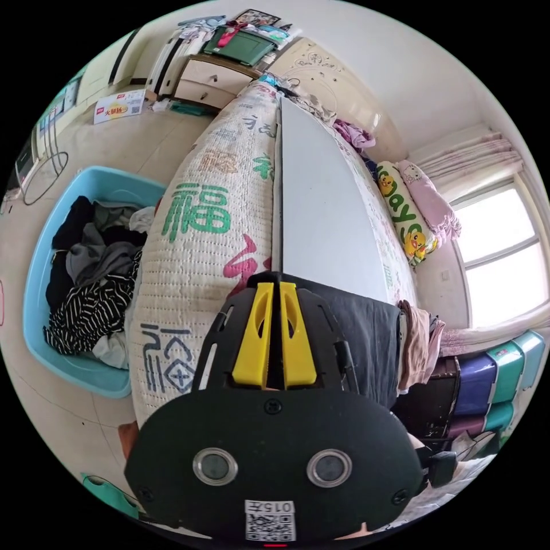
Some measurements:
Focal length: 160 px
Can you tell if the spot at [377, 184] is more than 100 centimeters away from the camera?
Yep
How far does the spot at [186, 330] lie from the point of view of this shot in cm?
18.0
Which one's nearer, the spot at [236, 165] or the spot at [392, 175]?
spot at [236, 165]
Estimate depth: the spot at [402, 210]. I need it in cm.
125.1
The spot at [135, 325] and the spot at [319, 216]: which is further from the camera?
spot at [319, 216]
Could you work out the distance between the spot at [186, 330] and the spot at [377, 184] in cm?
225.5
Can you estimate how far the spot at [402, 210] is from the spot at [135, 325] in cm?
200.0
